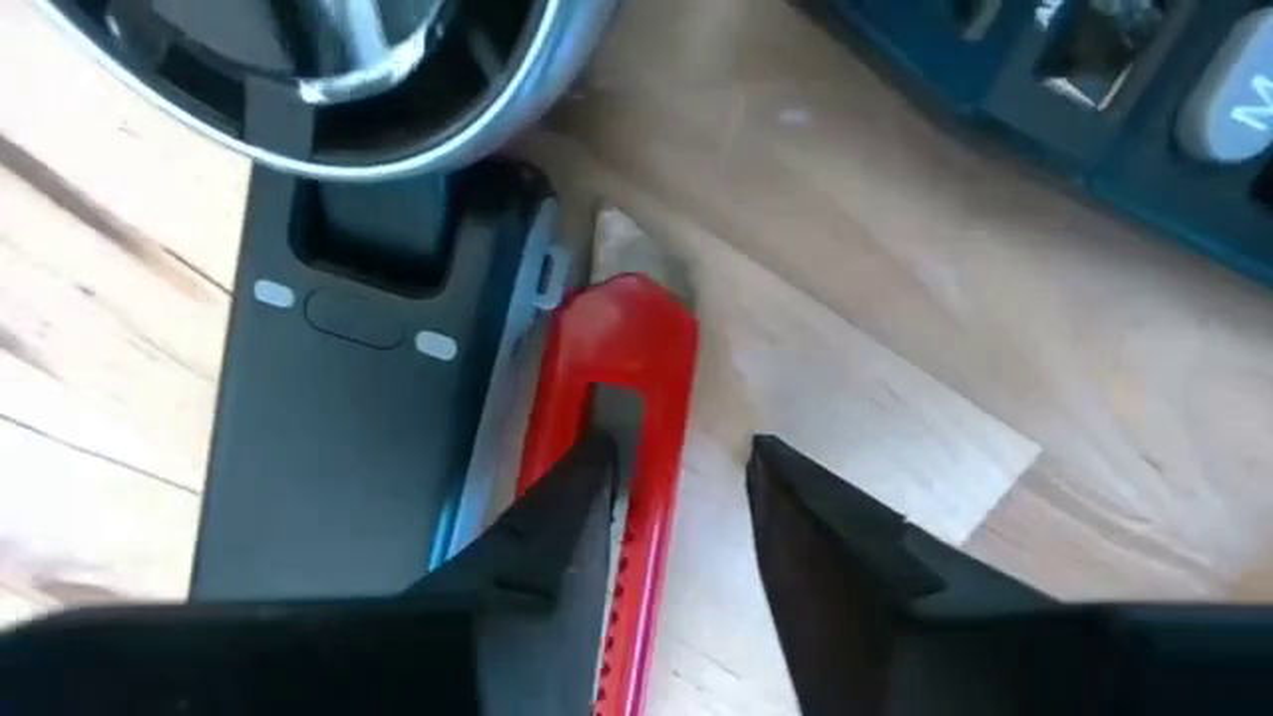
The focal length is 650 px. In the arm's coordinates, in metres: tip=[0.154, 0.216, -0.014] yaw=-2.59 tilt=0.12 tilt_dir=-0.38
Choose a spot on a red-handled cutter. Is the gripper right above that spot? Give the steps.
Red-handled cutter: pixel (633, 378)
Going straight down, the gripper lands at: (699, 468)
Gap right in the picture ≈ -0.011 m
Gap up in the picture ≈ 0.018 m
Picture right, in the arm's axes = (cos(yaw), sin(yaw)) = (cos(-2.59), sin(-2.59)) = (-0.852, -0.524)
Picture up, in the arm's axes = (-sin(yaw), cos(yaw)) = (0.524, -0.852)
Move = gap right · picture right + gap up · picture up = -0.011 · (-0.852, -0.524) + 0.018 · (0.524, -0.852) = (0.019, -0.010) m
Goal = tip + move = (0.154, 0.216) + (0.019, -0.010) = (0.173, 0.206) m
Distance to move = √(0.019² + (-0.010)²) = 0.021 m
Lined up (within 0.02 m)? 0.021 ≥ 0.02, so no
